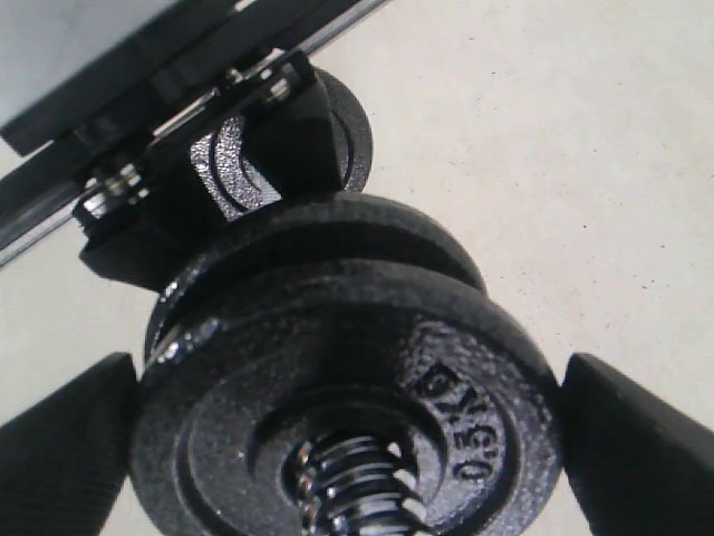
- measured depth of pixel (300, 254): 0.10 m
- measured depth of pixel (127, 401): 0.10 m
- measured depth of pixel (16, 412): 0.29 m
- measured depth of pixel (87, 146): 0.12 m
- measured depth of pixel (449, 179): 0.31 m
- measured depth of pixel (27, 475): 0.07 m
